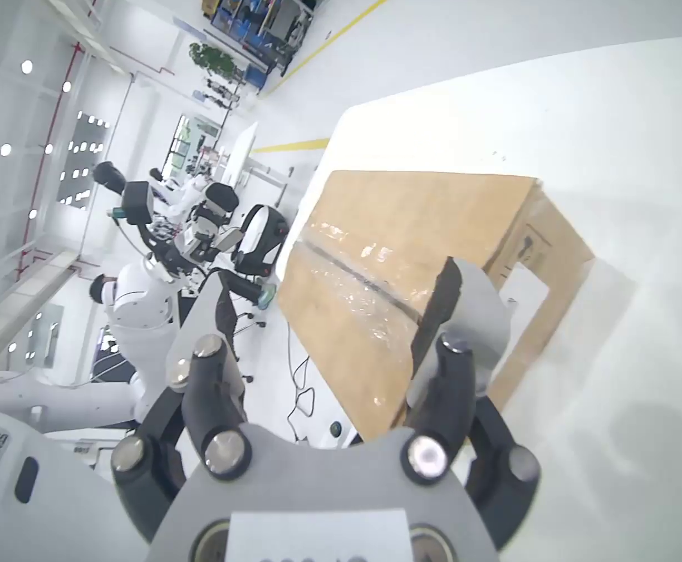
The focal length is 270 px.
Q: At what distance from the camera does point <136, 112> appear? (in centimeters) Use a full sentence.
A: Point <136, 112> is at a depth of 500.2cm.
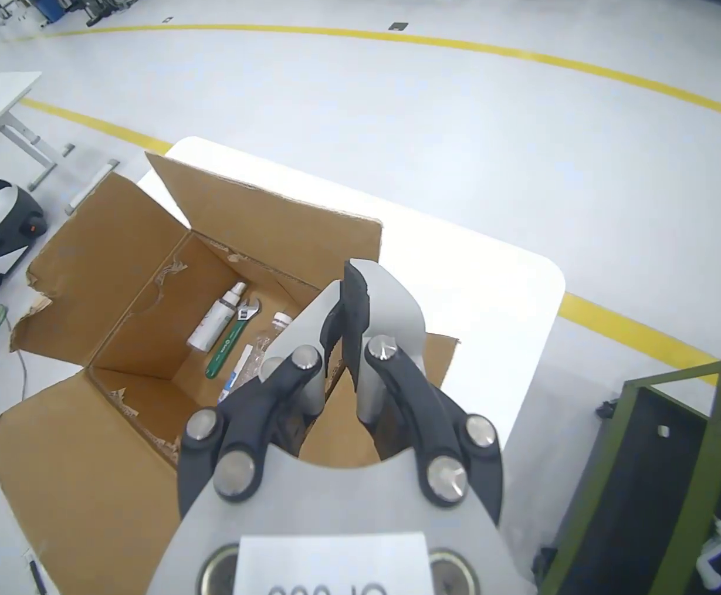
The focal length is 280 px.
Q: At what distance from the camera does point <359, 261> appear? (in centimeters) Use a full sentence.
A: Point <359, 261> is at a depth of 11.8cm.
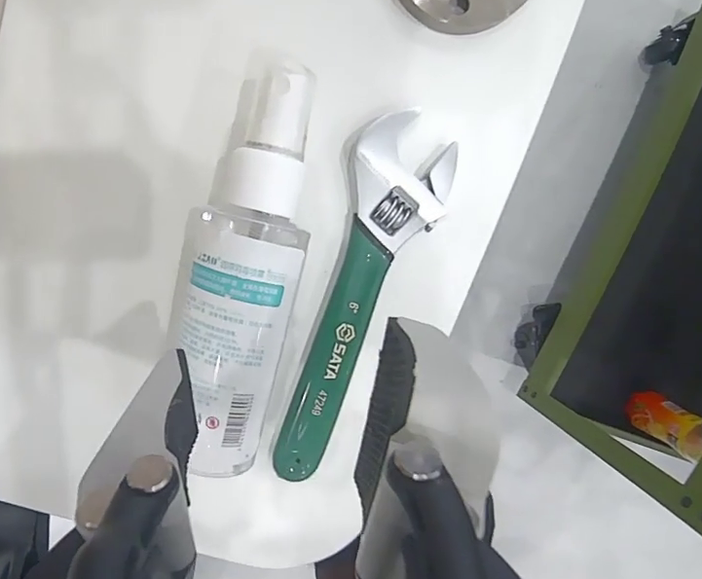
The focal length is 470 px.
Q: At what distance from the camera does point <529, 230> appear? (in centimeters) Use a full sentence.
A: Point <529, 230> is at a depth of 83.7cm.
